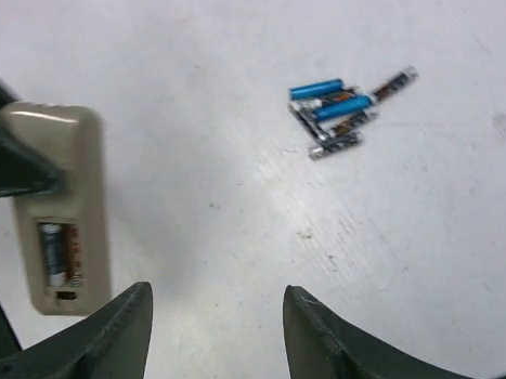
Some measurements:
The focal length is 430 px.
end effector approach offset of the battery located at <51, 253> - 6.3 centimetres.
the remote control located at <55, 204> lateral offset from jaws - 8.3 centimetres to the left.
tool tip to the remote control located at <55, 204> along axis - 7.3 centimetres.
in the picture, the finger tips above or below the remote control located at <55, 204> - Below.
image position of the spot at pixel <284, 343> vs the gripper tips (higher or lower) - Lower.
